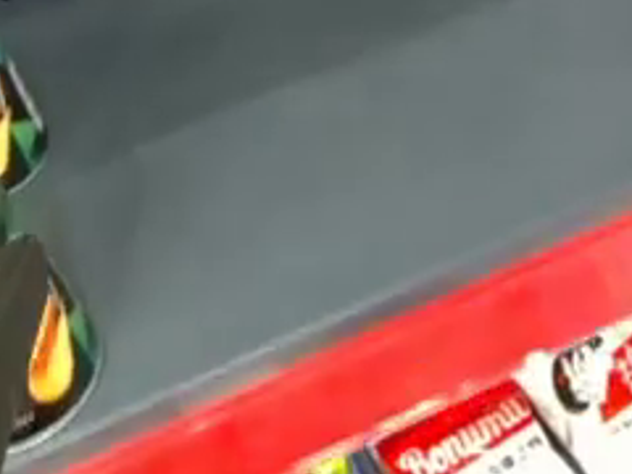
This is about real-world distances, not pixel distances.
### Distance from the point at (161, 11) to the point at (425, 312)?
253 mm

### Find the real distance, not the image one, between the point at (11, 164) and the point at (298, 391).
174 mm

### Estimate, in the real 3D scene, the distance from the point at (275, 125) to the point at (148, 235).
78 mm

### If I'm looking through this camera, how far away is the point at (425, 312)?
300 mm

